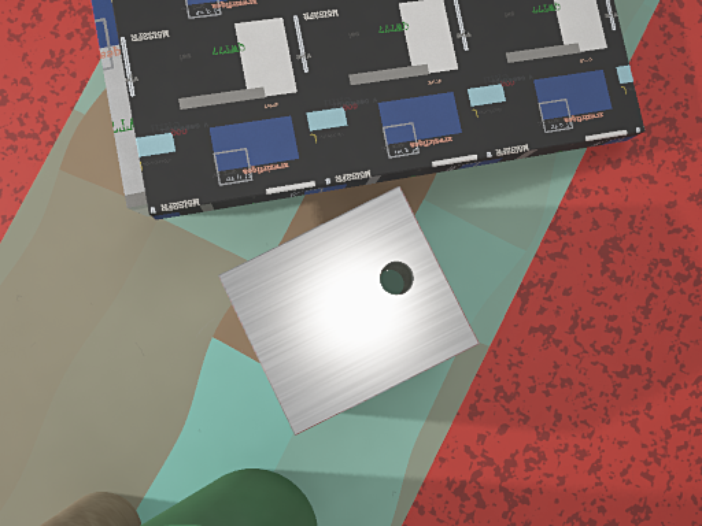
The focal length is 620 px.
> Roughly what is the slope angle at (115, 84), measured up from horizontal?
0 degrees
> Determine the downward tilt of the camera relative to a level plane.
86 degrees
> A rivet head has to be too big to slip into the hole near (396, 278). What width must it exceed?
1.3 centimetres
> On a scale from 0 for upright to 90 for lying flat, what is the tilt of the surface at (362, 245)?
90 degrees
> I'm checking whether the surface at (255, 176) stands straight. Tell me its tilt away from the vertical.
81 degrees
